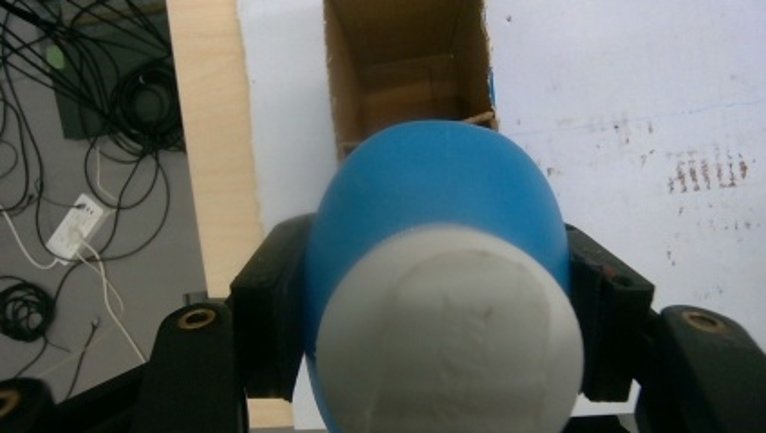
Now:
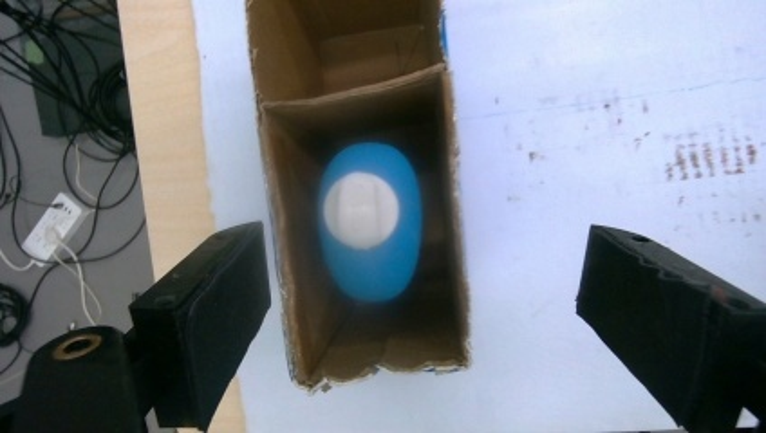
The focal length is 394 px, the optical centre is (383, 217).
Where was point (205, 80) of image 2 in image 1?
[253, 102]
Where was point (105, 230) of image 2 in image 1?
[126, 229]
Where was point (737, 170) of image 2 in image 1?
[731, 184]
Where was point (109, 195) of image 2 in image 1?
[129, 196]
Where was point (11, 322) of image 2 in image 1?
[37, 318]
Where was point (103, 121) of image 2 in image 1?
[124, 124]
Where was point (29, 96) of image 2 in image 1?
[51, 100]
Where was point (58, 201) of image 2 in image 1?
[80, 201]
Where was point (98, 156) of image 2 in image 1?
[118, 158]
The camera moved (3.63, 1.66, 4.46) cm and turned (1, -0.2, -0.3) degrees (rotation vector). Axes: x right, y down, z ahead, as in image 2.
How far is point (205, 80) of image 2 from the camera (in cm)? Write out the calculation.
Match in image 1: (253, 102)
Lens distortion: small
Corrected for the turn = (253, 102) rotated by (-1, 0.2, 0.3) degrees = (256, 109)
Shift in x = 256 - 205 = 51 px
Pixels from centre = 256 - 383 = -127 px
Depth = (focal length * move right - pixels from centre * move ahead) / shift = (394 * 3.63 - (-127) * 4.46) / 51 = (1430.22 - (-566.42)) / 51 = 1996.64 / 51 = 39.1 cm
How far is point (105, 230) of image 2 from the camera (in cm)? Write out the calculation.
Match in image 1: (126, 229)
Lens distortion: small
Corrected for the turn = (126, 229) rotated by (-1, 0.2, 0.3) degrees = (128, 235)
Shift in x = 128 - 105 = 23 px
Pixels from centre = 128 - 383 = -255 px
Depth = (focal length * move right - pixels from centre * move ahead) / shift = (394 * 3.63 - (-255) * 4.46) / 23 = (1430.22 - (-1137.3)) / 23 = 2567.52 / 23 = 111.6 cm
